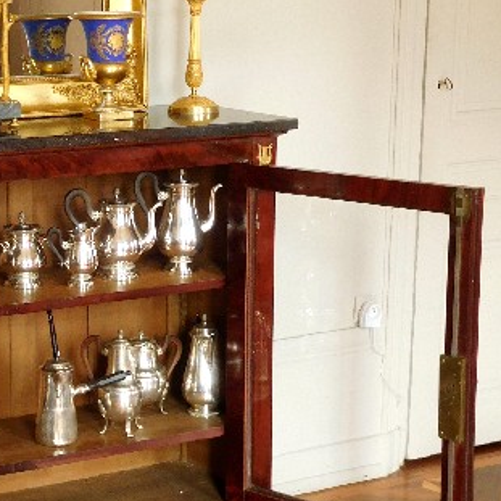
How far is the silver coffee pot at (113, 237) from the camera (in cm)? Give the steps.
Endpoints: (64, 206), (162, 206)
Physical size ≈ 23.7 cm
Size in pixels = 162 - 64 = 98 px
Focal length ≈ 1370 px
Depth = focal length * physical size / size in pixels = 1370 * 23.7 / 98 = 331.3 cm
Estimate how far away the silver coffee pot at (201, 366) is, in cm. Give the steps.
Endpoints: (201, 313), (201, 419)
Physical size ≈ 26.5 cm
Size in pixels = 419 - 313 = 106 px
Depth = focal length * physical size / size in pixels = 1370 * 26.5 / 106 = 342.5 cm
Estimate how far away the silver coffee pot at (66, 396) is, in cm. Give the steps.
Endpoints: (42, 376), (130, 376)
Physical size ≈ 20.9 cm
Size in pixels = 130 - 42 = 88 px
Depth = focal length * physical size / size in pixels = 1370 * 20.9 / 88 = 325.4 cm
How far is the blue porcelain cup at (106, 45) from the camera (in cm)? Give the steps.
Endpoints: (106, 11), (106, 88)
Physical size ≈ 18.7 cm
Size in pixels = 88 - 11 = 77 px
Depth = focal length * physical size / size in pixels = 1370 * 18.7 / 77 = 332.7 cm
